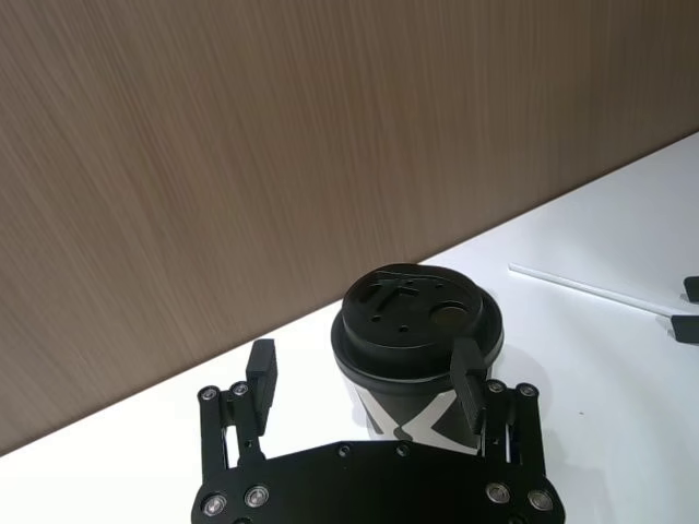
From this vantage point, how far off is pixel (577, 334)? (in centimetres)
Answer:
32.4 cm
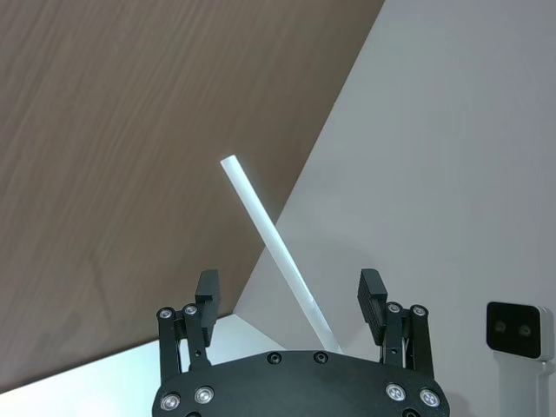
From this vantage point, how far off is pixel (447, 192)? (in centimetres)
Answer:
54.0 cm
